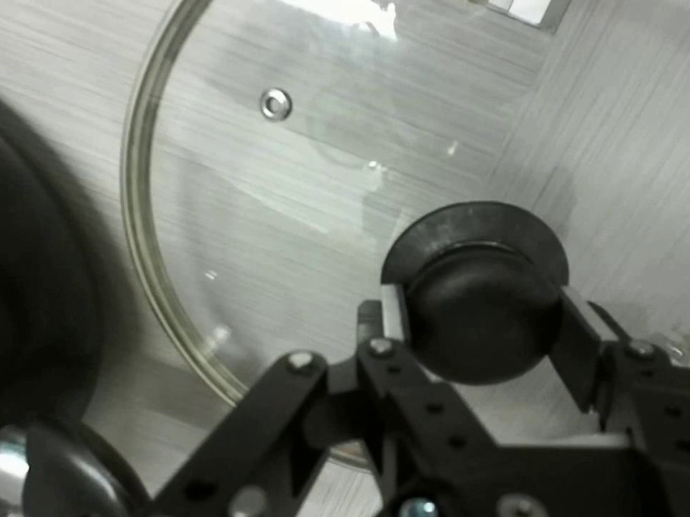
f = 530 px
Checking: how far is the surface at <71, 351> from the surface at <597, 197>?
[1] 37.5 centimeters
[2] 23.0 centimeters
2
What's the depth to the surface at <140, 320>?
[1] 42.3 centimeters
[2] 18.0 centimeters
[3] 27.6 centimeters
3
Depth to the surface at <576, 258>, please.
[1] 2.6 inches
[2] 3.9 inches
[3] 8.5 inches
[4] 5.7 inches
3
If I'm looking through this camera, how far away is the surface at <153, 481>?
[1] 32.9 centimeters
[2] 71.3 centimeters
1
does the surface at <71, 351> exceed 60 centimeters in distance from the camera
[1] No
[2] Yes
1
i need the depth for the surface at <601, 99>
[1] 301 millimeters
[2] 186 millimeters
2
